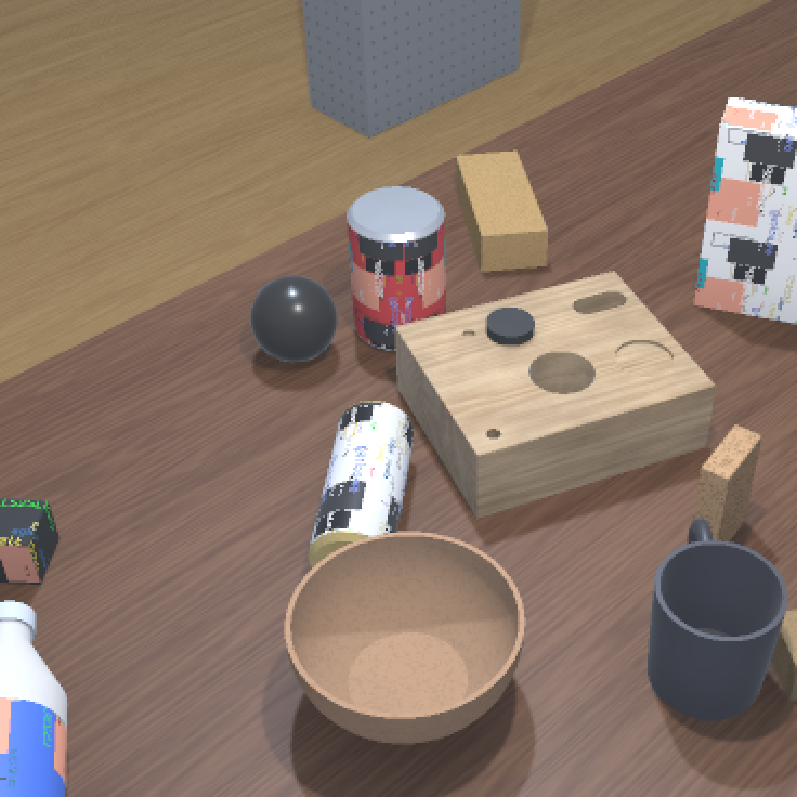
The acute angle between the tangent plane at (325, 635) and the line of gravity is 37 deg.
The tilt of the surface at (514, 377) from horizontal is 0 deg.
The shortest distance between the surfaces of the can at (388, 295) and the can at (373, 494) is 113 mm.
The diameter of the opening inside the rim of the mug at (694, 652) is 70 mm.
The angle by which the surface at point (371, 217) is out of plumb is 89 deg.
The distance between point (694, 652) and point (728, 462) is 143 mm.
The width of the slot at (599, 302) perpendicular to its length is 20 mm.
